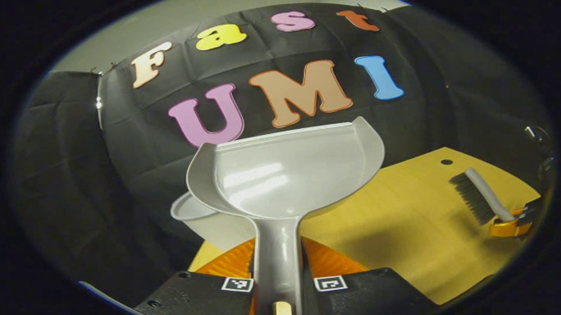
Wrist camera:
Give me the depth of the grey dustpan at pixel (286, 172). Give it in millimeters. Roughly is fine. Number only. 181
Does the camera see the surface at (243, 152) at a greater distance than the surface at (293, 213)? yep
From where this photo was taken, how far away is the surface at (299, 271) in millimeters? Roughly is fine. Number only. 80
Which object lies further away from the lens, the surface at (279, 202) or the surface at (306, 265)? surface at (279, 202)
